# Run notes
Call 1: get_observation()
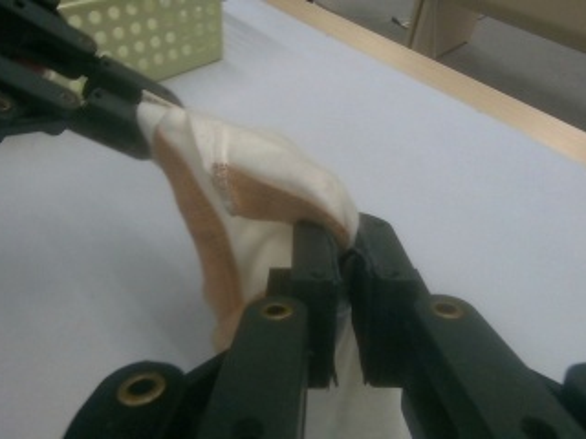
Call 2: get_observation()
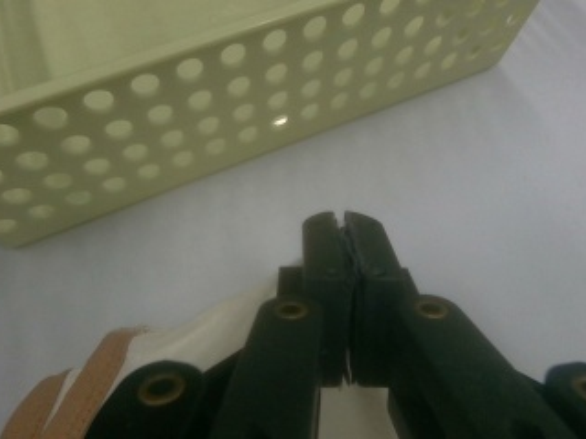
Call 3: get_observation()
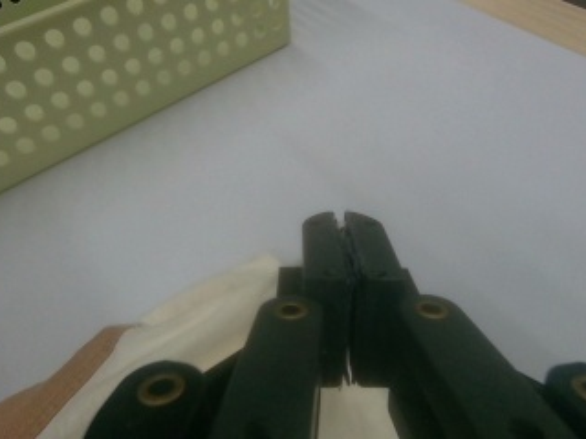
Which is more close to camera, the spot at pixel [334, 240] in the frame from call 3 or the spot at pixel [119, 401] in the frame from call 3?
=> the spot at pixel [119, 401] in the frame from call 3
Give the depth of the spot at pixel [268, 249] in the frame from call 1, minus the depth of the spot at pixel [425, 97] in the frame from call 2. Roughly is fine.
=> -4 inches
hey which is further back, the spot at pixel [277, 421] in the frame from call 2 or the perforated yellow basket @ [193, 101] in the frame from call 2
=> the perforated yellow basket @ [193, 101] in the frame from call 2
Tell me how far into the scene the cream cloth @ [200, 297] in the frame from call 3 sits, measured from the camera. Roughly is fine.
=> 7 inches
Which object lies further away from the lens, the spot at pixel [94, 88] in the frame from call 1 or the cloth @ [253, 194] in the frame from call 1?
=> the spot at pixel [94, 88] in the frame from call 1
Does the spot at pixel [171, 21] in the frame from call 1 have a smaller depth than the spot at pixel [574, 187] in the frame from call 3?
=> no
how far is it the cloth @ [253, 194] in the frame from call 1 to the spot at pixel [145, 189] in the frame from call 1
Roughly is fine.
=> 7 inches
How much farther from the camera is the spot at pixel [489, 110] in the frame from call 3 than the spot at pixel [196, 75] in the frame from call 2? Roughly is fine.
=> 4 inches
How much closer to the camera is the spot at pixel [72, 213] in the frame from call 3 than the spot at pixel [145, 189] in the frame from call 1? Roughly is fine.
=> 2 inches
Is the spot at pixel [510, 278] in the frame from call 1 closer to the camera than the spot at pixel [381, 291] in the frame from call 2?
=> no
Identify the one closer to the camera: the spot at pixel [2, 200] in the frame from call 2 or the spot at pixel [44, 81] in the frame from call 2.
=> the spot at pixel [2, 200] in the frame from call 2
